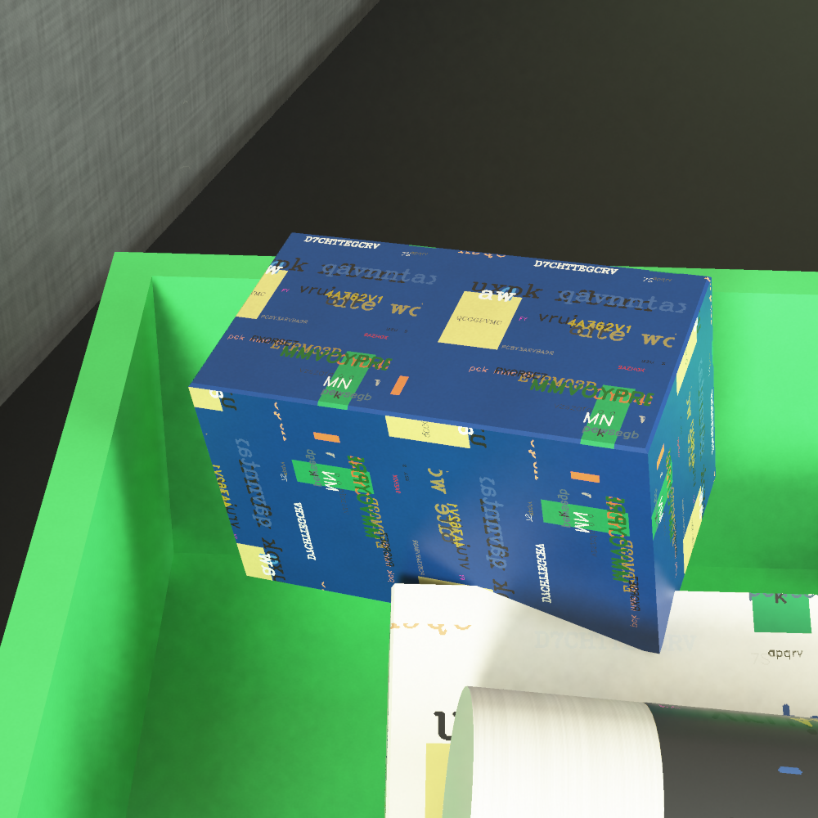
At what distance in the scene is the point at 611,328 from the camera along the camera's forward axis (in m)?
0.40

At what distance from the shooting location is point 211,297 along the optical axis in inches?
19.98

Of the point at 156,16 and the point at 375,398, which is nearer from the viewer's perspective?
the point at 375,398

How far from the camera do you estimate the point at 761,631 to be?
0.41m

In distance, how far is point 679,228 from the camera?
772mm

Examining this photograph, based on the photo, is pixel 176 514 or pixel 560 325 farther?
pixel 176 514

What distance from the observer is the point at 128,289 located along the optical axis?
49.6 cm

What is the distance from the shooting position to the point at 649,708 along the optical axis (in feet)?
1.16

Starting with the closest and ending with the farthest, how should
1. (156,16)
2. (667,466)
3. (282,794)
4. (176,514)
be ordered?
(667,466)
(282,794)
(176,514)
(156,16)

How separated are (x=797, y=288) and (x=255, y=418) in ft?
0.65

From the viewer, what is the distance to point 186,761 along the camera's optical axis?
19.60 inches

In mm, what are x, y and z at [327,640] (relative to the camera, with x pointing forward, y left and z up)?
(541, 27, -78)

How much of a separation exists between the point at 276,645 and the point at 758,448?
6.93 inches

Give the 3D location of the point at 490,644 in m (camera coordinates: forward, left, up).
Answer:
(0.412, -0.021, -0.060)

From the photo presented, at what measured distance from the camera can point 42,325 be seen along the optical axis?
0.70 metres

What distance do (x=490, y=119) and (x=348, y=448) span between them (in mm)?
489

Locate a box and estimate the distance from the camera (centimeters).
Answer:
(467, 427), 37.9 centimeters

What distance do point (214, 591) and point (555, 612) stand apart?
7.04 inches
